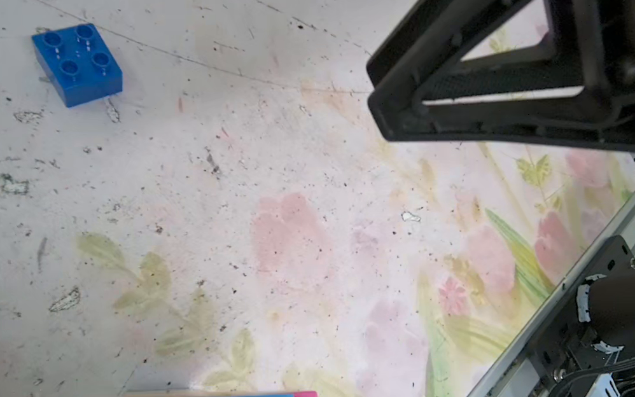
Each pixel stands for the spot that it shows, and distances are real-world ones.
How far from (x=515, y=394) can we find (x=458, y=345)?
0.224 feet

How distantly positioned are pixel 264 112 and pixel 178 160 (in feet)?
0.23

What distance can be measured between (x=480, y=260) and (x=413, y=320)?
0.298ft

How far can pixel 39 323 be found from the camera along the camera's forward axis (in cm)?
23.5

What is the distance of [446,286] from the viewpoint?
13.26 inches

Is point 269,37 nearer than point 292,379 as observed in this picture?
No

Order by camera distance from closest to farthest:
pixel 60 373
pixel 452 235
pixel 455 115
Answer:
1. pixel 455 115
2. pixel 60 373
3. pixel 452 235

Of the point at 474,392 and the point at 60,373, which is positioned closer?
the point at 60,373

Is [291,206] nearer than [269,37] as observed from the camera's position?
Yes

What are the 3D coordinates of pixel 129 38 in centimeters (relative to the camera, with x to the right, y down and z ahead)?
(-11.6, -9.3, 30.4)

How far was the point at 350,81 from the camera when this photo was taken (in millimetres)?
363

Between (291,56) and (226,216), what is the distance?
0.13 m

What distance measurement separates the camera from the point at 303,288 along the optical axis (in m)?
0.29

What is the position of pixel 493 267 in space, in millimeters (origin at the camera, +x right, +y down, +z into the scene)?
(158, 58, 362)

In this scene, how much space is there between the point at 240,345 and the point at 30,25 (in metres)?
0.21

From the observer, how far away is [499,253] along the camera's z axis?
1.215ft

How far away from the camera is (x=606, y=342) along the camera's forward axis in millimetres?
351

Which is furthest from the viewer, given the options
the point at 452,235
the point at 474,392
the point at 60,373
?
the point at 452,235

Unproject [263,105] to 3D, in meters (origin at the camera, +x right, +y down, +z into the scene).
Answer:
(-0.036, -0.061, 0.325)

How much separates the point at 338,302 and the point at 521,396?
0.603 ft

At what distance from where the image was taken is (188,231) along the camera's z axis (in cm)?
27.7

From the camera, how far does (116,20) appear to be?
0.998ft

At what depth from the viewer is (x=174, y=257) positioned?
269 mm
